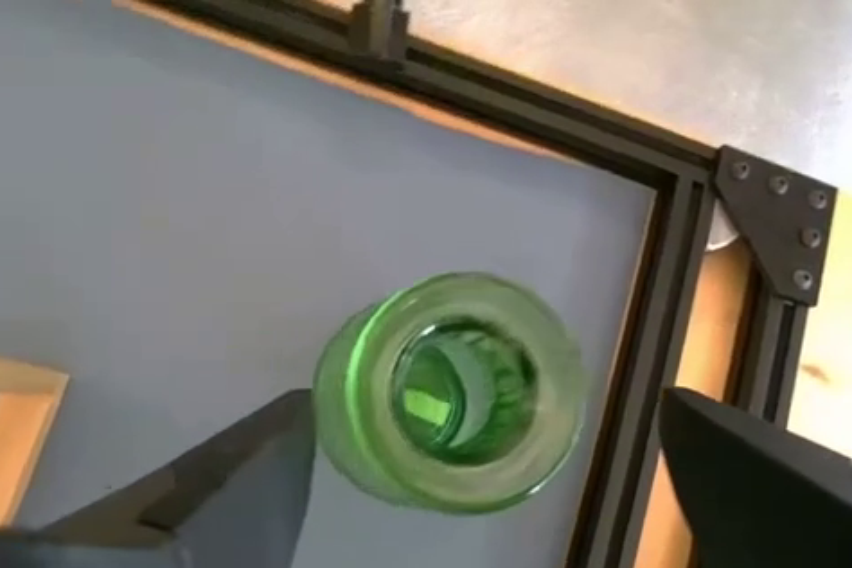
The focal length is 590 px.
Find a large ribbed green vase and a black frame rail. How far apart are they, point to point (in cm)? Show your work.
Large ribbed green vase: pixel (450, 347), depth ≈ 13.9 cm
Black frame rail: pixel (358, 42), depth ≈ 24.9 cm
Gap in the image plane ≈ 13.0 cm
Depth gap = 24.9 - 13.9 = 11.0 cm
Total distance = sqrt(gap in the image plane^2 + depth gap^2) = sqrt(13.0^2 + 11.0^2) = 17.0 cm
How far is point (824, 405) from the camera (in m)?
0.280
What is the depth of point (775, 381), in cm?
26.4
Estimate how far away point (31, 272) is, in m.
0.237
